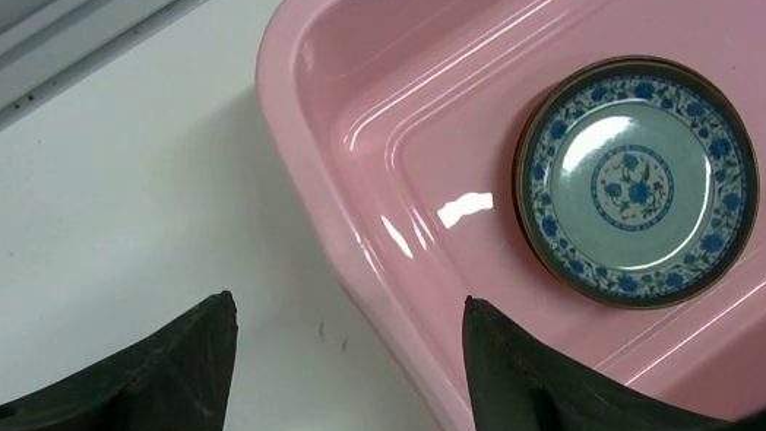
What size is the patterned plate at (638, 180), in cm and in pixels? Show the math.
Actual span ≈ 15.3 cm
Edge pixels: (636, 57), (636, 307)
Span in the image = 307 − 57 = 250 px
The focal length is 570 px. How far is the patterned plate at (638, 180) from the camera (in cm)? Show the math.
Distance = focal length × actual span ÷ span in the image = 570 × 15.3 ÷ 250 = 34.9 cm
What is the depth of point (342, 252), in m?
0.223
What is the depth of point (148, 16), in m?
0.361
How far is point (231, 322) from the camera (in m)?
0.147
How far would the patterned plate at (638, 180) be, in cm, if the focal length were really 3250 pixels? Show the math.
Distance = focal length × actual span ÷ span in the image = 3250 × 15.3 ÷ 250 = 198.9 cm
